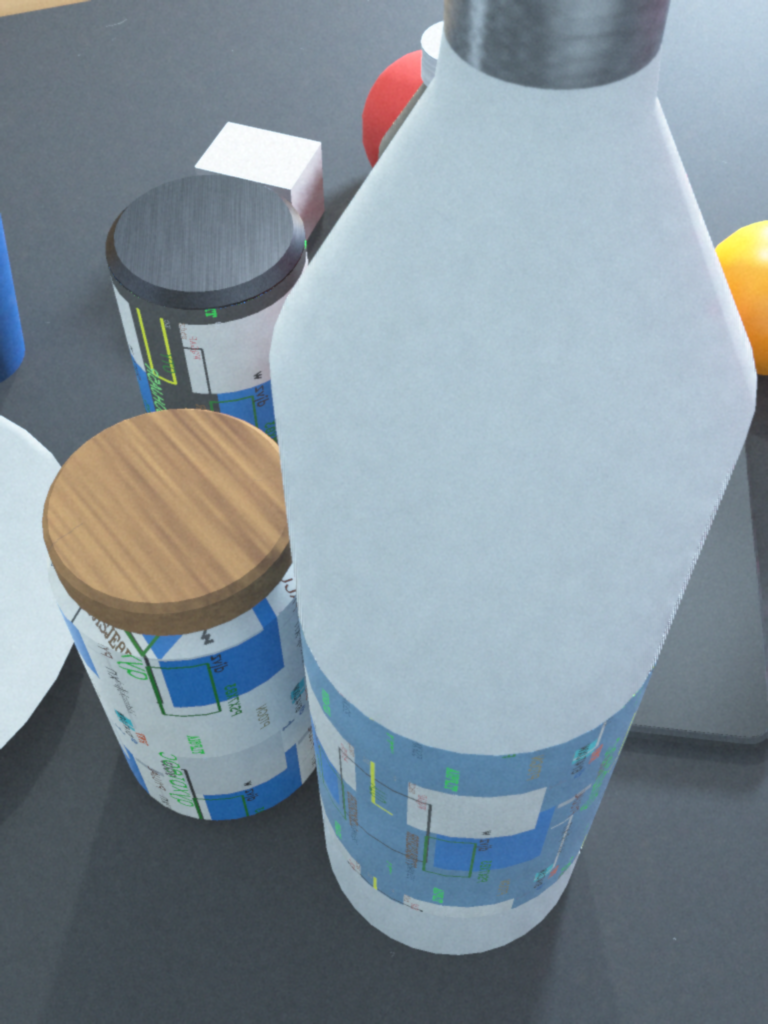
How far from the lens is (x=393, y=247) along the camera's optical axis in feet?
0.548

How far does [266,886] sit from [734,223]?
0.411 meters

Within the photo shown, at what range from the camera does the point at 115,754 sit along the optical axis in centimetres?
40.6

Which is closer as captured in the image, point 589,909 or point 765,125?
point 589,909

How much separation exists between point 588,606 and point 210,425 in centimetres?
15.4

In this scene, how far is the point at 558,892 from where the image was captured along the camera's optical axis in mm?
359

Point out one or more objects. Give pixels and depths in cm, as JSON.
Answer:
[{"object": "jar", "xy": [186, 606], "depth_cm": 28.1}]

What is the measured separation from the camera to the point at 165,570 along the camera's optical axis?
286mm

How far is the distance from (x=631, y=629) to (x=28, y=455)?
321mm

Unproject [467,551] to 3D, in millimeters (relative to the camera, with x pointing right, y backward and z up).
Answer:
(13, -179, -6)

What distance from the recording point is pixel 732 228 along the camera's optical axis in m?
0.580

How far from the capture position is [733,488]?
46.8cm

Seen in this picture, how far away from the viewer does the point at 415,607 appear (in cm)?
19.8

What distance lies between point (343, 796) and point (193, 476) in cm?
9.6

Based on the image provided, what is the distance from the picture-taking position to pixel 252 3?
712 mm

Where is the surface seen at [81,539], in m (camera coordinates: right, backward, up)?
(-0.079, -0.292, -0.007)

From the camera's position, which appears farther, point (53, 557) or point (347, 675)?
point (53, 557)
